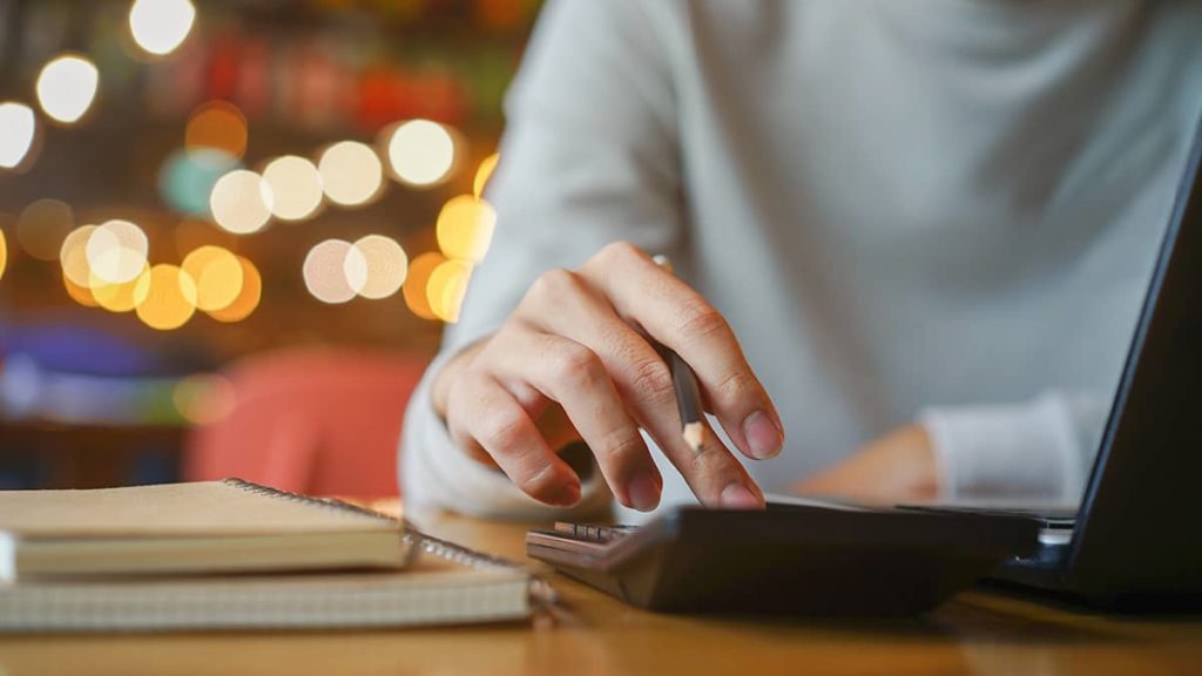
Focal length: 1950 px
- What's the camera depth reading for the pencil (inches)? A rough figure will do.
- The camera is separated from the pencil by 35 inches.
